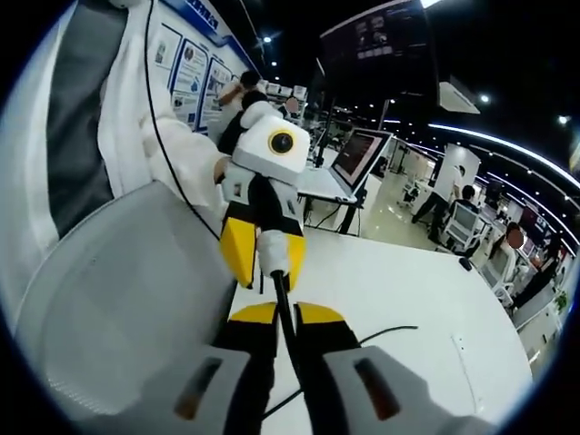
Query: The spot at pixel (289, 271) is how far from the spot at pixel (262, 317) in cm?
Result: 4.4 centimeters
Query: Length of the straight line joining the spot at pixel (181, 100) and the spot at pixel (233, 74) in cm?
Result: 158.9 centimeters
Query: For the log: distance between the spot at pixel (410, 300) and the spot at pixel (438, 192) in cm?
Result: 335.6 centimeters
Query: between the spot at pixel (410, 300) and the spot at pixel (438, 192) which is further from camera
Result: The spot at pixel (438, 192)
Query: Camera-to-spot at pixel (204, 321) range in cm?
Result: 26.5 centimeters
